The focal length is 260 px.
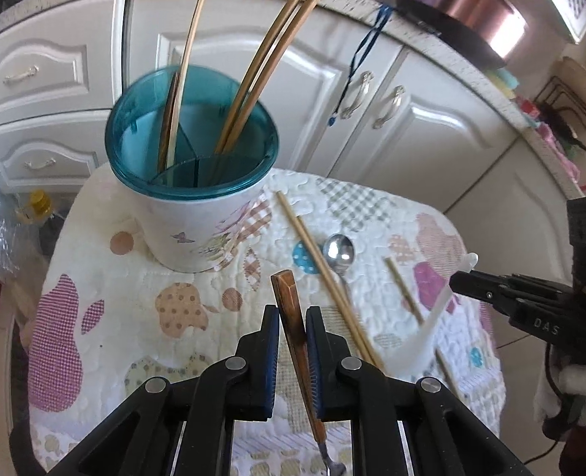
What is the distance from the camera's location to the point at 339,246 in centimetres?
27.8

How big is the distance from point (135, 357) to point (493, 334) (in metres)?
0.476

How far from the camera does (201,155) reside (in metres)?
0.211

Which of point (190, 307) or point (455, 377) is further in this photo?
point (455, 377)

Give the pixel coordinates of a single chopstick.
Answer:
[404,289]

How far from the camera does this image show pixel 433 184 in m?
0.638

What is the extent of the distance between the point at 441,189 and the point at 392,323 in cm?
55.4

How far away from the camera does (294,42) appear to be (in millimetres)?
324

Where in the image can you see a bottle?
(41, 203)

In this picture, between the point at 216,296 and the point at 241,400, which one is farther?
the point at 216,296

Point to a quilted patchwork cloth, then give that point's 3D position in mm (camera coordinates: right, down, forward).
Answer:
(104, 314), at (-165, 64, 176)

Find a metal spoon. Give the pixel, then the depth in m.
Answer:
(338, 248), 0.276 m

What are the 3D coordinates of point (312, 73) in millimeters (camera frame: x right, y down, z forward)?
(34, -278, 374)

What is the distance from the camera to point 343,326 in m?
0.245

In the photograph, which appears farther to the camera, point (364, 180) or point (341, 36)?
point (364, 180)

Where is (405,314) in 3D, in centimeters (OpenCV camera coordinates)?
(13.3, 8.9, 27.7)

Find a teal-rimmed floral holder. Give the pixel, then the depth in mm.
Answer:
(193, 213), 144 mm

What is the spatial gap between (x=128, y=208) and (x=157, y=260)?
3.00 inches

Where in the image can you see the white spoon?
(433, 318)

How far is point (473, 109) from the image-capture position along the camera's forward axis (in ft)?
1.388

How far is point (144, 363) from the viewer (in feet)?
0.550

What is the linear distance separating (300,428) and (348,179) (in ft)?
1.786

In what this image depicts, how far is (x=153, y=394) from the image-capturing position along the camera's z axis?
0.191 ft
